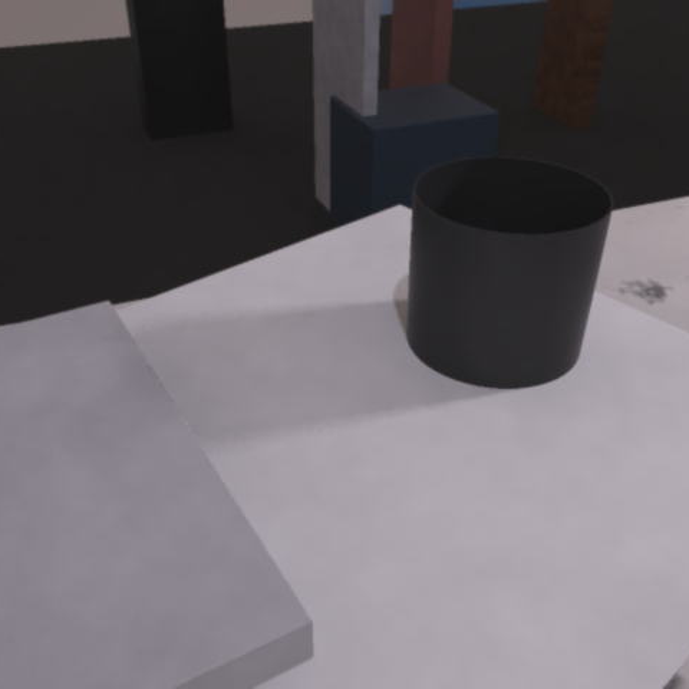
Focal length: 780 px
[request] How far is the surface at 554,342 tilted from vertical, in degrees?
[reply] 1
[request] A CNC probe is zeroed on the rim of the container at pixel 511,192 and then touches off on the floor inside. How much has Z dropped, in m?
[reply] 0.088
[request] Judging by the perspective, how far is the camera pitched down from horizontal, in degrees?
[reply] 34
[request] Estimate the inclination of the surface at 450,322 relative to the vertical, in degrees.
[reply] 1
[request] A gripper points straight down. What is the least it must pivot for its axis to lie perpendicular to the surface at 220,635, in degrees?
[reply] 0
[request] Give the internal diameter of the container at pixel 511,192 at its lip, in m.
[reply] 0.100
